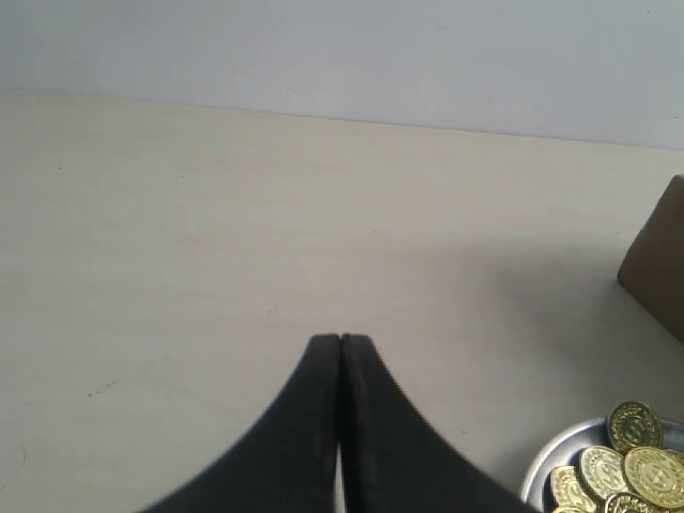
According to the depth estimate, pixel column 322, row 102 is 66.0 centimetres from the camera.
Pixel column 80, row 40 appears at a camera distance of 60.4 centimetres.
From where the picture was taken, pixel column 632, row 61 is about 64.2 centimetres away.
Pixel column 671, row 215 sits 39.5 centimetres from the camera.
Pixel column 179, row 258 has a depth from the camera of 41.4 centimetres.
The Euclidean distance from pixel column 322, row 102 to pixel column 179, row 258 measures 32.4 centimetres.
